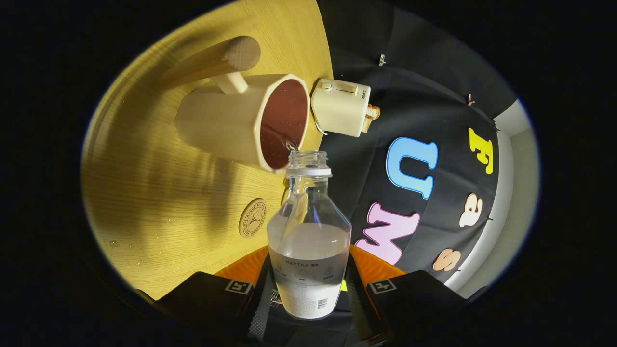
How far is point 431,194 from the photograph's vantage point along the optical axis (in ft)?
2.102

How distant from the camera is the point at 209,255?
0.539ft

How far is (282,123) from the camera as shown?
12.8 cm

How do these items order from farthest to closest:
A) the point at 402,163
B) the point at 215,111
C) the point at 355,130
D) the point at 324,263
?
the point at 402,163 > the point at 355,130 > the point at 324,263 > the point at 215,111

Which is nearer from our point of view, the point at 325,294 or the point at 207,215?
the point at 325,294

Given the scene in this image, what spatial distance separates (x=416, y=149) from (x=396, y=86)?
45.9cm

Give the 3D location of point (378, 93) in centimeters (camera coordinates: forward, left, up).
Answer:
(70.5, -36.8, 55.2)

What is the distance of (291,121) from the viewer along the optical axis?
0.419 feet

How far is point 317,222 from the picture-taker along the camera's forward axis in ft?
0.309

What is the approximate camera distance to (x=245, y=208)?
0.245 m

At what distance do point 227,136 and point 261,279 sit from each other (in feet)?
0.332

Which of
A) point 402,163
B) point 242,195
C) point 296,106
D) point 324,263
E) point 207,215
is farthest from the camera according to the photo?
point 402,163

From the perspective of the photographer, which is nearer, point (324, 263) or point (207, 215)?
point (324, 263)

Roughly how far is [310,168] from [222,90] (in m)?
0.077

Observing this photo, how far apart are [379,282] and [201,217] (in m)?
0.197

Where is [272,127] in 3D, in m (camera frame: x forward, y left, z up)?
(0.129, 0.036, 0.053)

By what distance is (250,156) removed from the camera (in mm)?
75

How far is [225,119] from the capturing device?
0.065 meters

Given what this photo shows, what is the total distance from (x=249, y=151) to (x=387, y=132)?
782 millimetres

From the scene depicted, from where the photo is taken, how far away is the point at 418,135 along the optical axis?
663 millimetres

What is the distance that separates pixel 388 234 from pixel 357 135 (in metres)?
0.552

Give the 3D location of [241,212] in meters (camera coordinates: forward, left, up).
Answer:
(0.236, 0.116, -0.062)

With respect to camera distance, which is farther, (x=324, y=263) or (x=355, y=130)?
(x=355, y=130)
